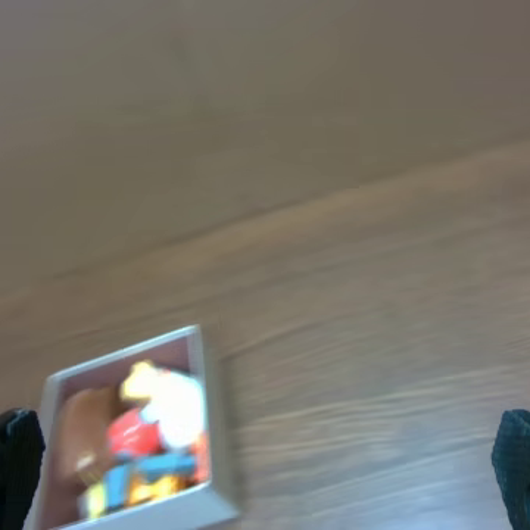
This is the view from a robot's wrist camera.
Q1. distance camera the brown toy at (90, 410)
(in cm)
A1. Roughly 54.5 cm.

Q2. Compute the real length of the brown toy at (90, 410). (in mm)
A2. Roughly 104 mm.

